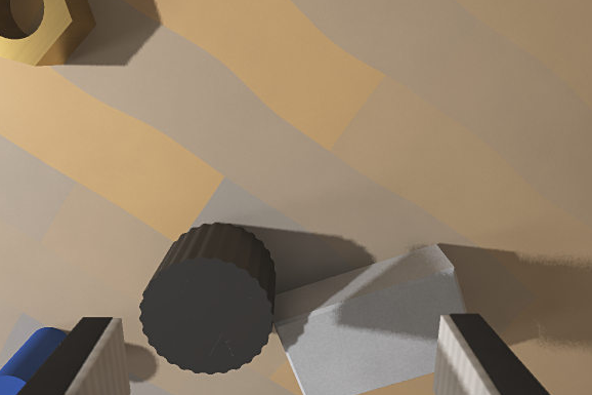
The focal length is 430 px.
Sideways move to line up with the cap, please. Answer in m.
left by 0.023
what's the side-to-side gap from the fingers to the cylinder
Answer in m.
left by 0.093
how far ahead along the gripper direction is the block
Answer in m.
0.042
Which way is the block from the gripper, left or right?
right
